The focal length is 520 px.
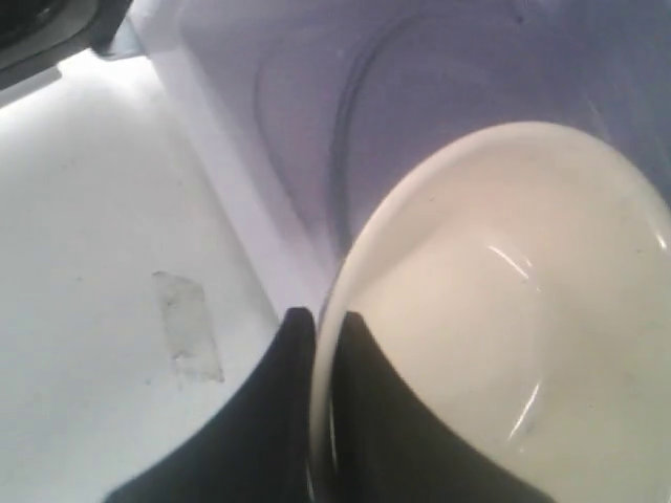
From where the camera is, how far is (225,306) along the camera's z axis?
0.762ft

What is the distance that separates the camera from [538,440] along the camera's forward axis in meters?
0.16

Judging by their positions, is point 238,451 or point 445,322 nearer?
point 238,451

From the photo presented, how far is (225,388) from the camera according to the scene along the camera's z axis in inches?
8.74

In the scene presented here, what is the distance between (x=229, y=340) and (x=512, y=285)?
12.5 cm

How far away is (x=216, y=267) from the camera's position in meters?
0.23

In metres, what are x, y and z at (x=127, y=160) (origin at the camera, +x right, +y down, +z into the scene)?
(-0.090, -0.030, 0.227)

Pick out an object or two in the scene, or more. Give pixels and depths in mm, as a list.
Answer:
- cream bowl [503,315]: 166 mm

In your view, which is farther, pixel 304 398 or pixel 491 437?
pixel 491 437

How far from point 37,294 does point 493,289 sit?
163 millimetres

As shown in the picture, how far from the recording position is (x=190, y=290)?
0.23 metres

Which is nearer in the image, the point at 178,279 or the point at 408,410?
the point at 408,410

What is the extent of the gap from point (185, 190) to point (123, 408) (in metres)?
0.10

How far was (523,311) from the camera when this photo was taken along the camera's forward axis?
0.553ft

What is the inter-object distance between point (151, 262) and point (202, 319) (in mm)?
33

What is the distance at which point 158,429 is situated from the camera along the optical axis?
20.3 centimetres

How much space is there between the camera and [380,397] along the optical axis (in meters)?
0.08

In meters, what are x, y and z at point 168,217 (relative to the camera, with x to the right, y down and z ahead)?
(-0.074, -0.005, 0.230)
